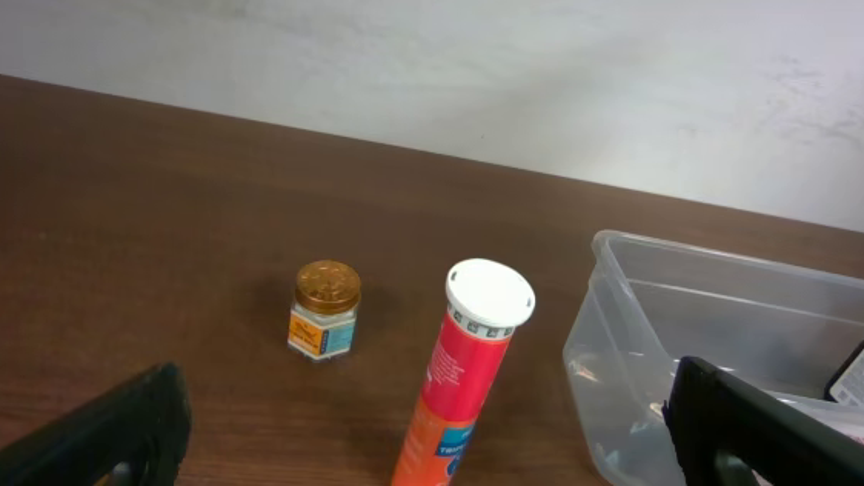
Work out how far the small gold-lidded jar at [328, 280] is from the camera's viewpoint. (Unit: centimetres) Around 30.2 cm
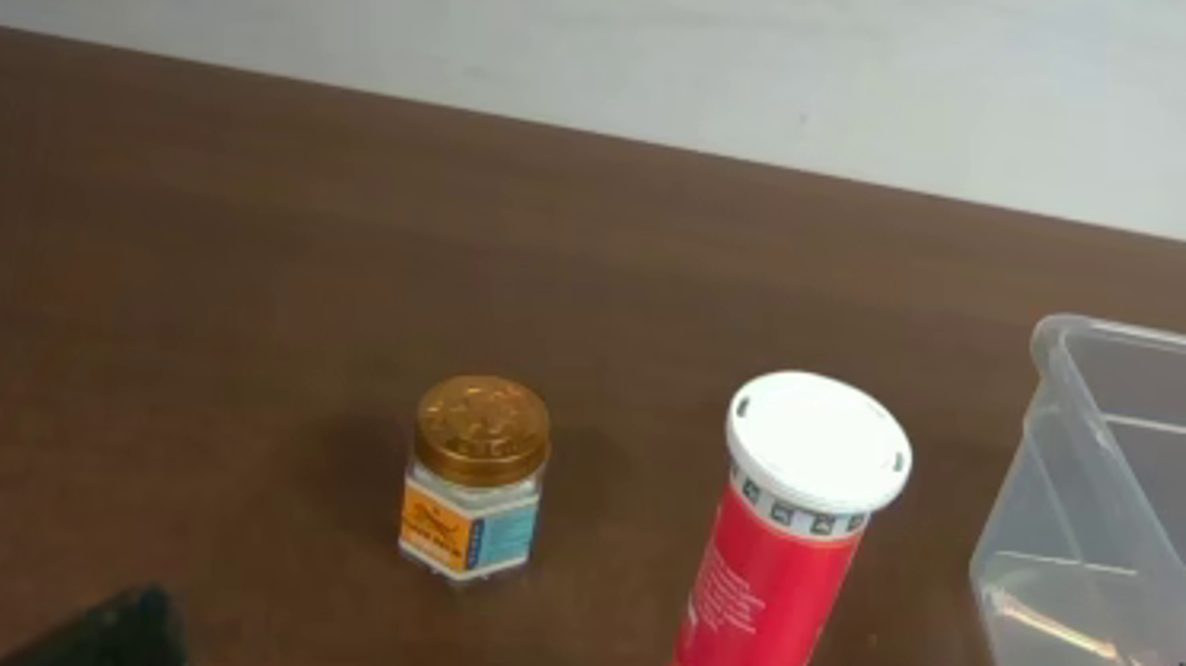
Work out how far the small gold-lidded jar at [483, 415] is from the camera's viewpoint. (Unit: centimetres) Around 30.0 cm
